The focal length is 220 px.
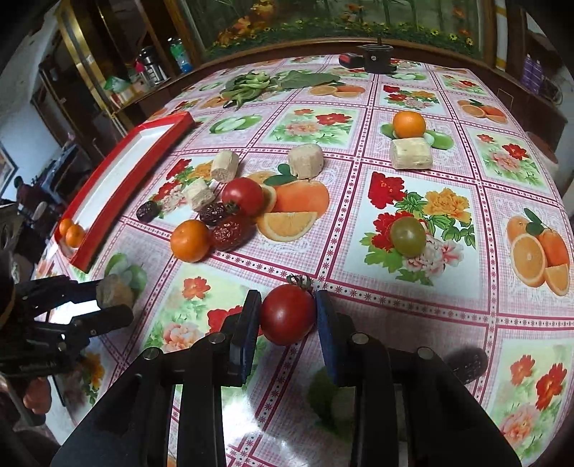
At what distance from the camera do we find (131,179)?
0.773 feet

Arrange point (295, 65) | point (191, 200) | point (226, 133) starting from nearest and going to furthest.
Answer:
1. point (191, 200)
2. point (226, 133)
3. point (295, 65)

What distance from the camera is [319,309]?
0.346 feet

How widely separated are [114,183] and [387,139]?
16.73 inches

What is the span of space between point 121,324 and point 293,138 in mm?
242

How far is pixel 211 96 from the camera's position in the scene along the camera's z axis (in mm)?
415

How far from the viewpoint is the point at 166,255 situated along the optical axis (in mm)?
177

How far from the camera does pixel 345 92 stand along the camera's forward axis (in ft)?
0.897

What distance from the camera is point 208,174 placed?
0.737 feet

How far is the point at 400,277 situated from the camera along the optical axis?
123 millimetres

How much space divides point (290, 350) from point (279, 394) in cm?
2.8

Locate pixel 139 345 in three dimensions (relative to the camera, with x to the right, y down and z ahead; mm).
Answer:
(-117, 85, 134)

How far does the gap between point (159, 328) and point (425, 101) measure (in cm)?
41.8

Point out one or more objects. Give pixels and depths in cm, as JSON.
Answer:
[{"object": "dark date", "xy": [147, 211], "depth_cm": 20.0}, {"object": "red tomato", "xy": [288, 313], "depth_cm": 10.2}, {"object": "green-red tomato", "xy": [407, 235], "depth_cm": 11.8}, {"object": "pale block", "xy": [411, 153], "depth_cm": 14.9}]

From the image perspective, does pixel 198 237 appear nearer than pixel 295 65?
Yes

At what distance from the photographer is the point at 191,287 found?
0.154m

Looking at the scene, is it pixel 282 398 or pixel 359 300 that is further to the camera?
pixel 359 300

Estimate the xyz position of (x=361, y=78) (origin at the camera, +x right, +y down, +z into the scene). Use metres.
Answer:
(0.138, -0.293, 0.306)
